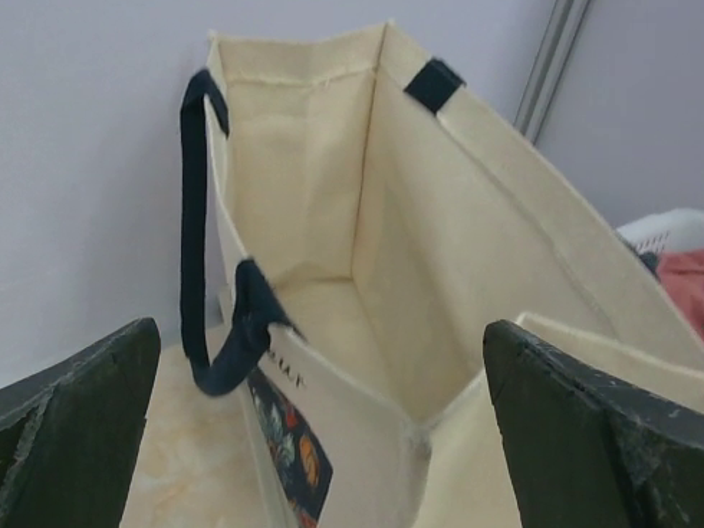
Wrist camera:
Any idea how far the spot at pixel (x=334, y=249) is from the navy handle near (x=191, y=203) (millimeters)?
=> approx 192 millimeters
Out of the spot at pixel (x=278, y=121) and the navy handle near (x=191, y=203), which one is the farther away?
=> Probably the spot at pixel (x=278, y=121).
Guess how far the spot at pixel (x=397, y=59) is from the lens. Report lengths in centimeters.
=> Close to 39.3 centimeters.
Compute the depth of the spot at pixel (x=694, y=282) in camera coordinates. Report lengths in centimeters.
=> Roughly 46.4 centimeters from the viewpoint.
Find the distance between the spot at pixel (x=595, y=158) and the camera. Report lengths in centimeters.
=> About 70.2 centimeters.
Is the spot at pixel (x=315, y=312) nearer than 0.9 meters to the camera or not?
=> Yep.
